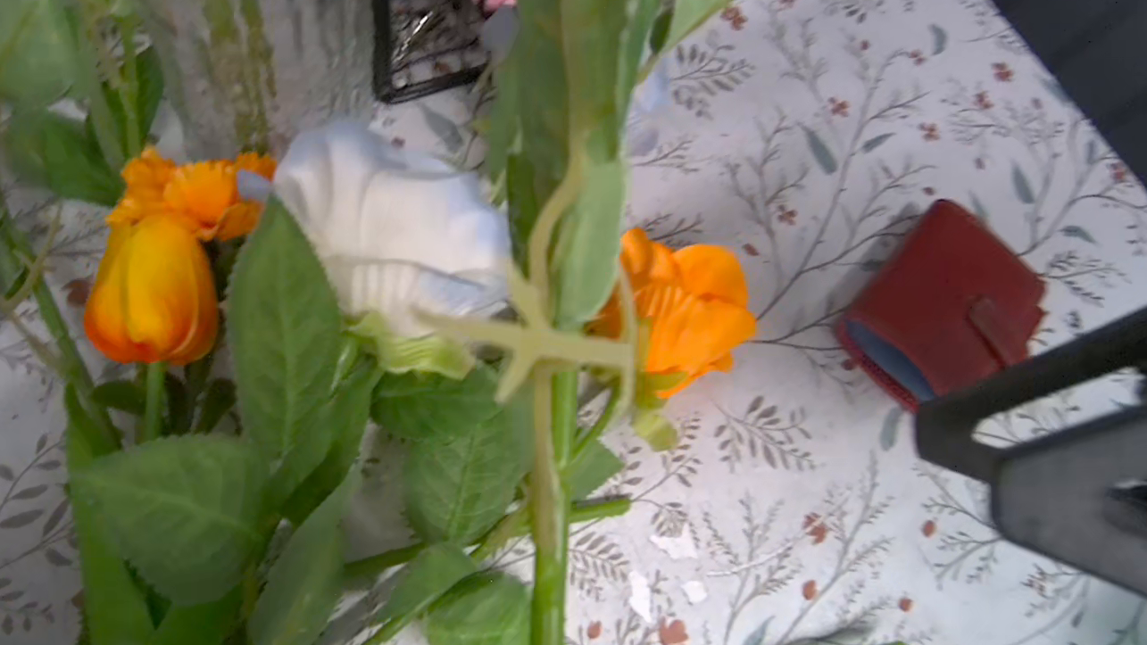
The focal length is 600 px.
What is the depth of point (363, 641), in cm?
20.9
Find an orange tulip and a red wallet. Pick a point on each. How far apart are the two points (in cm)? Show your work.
Orange tulip: at (153, 292), depth ≈ 17.1 cm
Red wallet: at (944, 302), depth ≈ 28.6 cm
Difference across the image ≈ 30.5 cm
Depth difference = 28.6 − 17.1 = 11.5 cm
Distance = √(difference across the image² + depth difference²) = √(30.5² + 11.5²) = 32.6 cm
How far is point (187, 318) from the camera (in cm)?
17.5
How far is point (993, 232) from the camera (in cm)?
34.4
